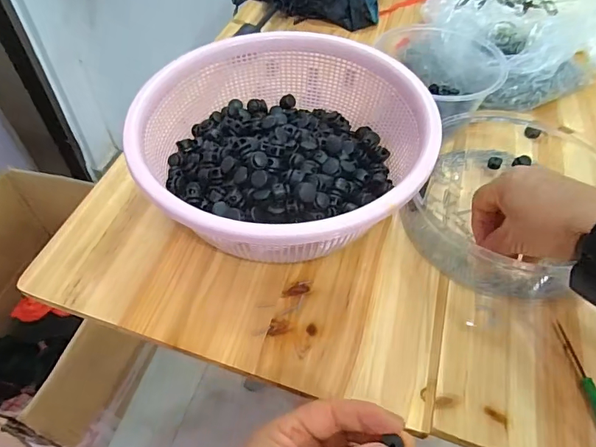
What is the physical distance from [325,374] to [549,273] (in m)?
0.225

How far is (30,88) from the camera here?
1169 millimetres

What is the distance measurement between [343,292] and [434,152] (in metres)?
0.145

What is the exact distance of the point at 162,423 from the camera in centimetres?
104.0

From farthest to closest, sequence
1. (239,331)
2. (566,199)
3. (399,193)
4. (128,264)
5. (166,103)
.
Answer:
(166,103), (128,264), (239,331), (399,193), (566,199)

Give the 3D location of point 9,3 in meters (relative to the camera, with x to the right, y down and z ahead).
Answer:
(-0.697, -0.532, 1.012)

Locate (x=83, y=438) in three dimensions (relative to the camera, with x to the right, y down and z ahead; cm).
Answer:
(-43.4, 43.6, 87.0)

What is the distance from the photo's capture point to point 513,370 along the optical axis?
361 millimetres

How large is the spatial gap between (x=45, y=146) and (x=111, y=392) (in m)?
0.805

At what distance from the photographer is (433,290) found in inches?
15.92

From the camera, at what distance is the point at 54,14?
1088 mm

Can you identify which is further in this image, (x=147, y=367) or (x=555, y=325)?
(x=147, y=367)

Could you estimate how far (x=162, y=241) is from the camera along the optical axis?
0.430 metres

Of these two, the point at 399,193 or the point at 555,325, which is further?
the point at 555,325

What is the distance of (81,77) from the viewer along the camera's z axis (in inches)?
48.52

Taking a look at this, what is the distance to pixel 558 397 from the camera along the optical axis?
34.8cm

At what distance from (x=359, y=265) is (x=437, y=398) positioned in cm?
12.9

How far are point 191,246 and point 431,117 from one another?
0.254m

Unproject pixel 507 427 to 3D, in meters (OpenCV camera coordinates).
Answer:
(0.154, 0.151, 0.334)

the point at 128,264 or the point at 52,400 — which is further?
the point at 52,400

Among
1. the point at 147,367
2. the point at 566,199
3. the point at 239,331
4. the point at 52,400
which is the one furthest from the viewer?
the point at 147,367

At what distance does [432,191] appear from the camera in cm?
47.2

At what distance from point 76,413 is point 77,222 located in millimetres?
535
